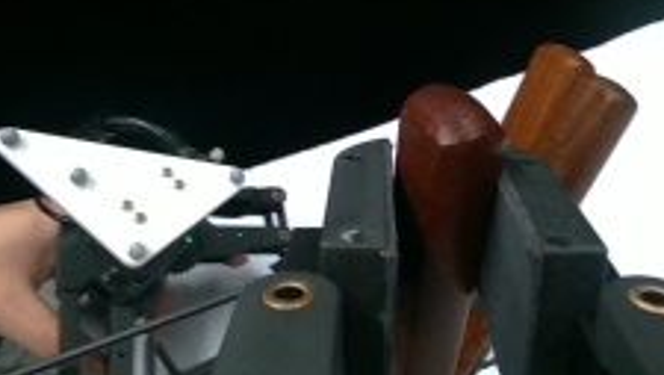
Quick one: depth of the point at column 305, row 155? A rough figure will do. 45 cm
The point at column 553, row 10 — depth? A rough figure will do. 108 cm
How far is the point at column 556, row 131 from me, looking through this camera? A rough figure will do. 15 cm
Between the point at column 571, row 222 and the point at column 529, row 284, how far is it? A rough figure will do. 1 cm
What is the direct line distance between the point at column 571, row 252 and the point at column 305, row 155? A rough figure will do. 39 cm
